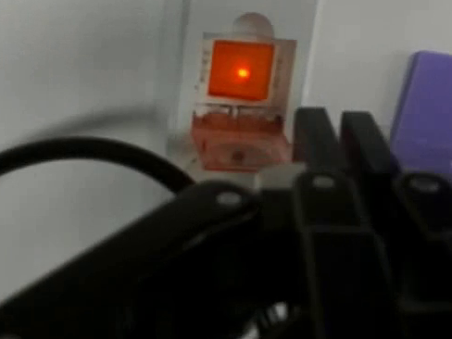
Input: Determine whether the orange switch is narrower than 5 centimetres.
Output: yep
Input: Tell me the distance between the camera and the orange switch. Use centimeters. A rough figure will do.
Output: 25
